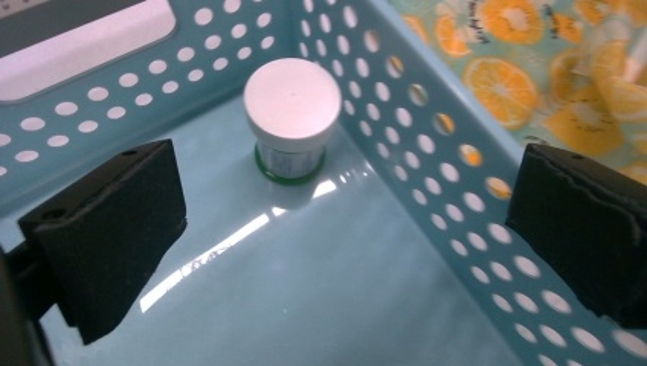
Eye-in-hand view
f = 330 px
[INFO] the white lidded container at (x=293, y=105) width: 0.037 m
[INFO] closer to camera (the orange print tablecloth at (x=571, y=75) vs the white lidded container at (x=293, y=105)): The white lidded container
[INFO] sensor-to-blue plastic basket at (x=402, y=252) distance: 0.172 m
